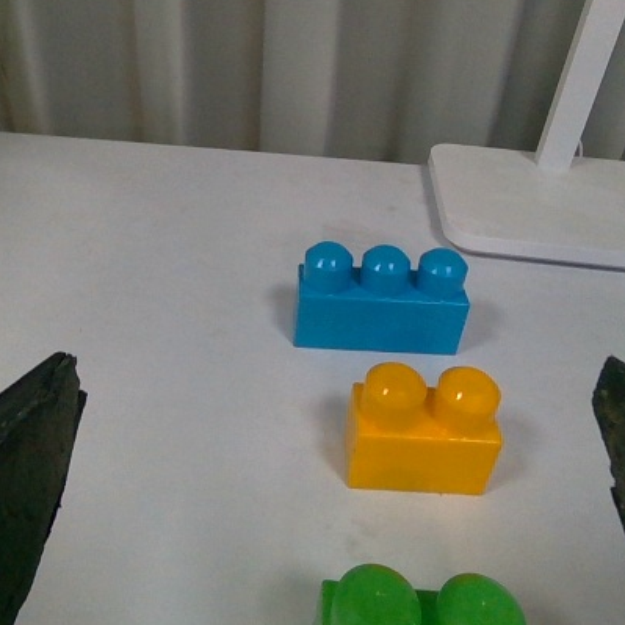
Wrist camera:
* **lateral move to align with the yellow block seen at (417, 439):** 5.4 centimetres right
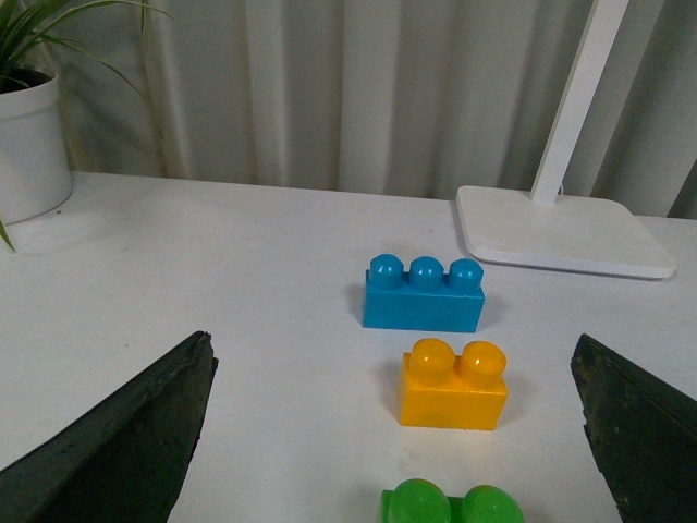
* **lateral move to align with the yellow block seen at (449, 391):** 5.4 centimetres right
